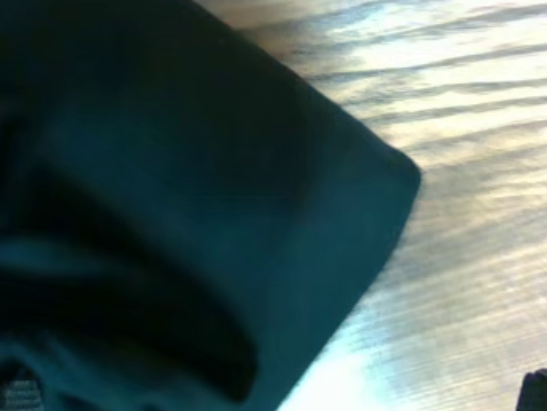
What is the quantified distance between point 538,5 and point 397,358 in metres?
0.110

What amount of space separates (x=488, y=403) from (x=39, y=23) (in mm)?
182

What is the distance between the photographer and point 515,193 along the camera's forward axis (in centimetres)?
14.8

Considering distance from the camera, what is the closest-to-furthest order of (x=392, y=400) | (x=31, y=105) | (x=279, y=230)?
(x=31, y=105)
(x=279, y=230)
(x=392, y=400)

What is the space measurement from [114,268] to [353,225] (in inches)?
2.56

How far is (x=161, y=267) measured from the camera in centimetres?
13.8

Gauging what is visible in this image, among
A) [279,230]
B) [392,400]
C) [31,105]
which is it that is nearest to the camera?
[31,105]

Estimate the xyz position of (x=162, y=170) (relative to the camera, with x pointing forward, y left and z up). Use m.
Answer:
(0.127, 0.027, 0.008)

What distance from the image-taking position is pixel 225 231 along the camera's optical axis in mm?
136

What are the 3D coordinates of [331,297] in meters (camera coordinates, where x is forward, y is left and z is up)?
(0.152, -0.017, -0.027)

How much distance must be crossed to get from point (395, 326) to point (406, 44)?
3.36 inches

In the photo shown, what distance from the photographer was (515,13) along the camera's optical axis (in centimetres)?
12.6

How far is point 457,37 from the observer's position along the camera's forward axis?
12.7 centimetres

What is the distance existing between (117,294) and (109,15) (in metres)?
0.071

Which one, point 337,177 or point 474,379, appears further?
point 474,379

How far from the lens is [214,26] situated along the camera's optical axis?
0.118 meters

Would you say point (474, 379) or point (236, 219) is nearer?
point (236, 219)

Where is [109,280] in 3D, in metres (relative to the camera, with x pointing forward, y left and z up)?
(0.138, 0.043, -0.020)

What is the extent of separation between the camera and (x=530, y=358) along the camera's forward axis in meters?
0.176

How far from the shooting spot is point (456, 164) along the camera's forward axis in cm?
14.1

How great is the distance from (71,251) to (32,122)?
3.4cm

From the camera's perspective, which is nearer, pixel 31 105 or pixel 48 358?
pixel 31 105

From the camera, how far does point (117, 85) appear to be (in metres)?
0.119
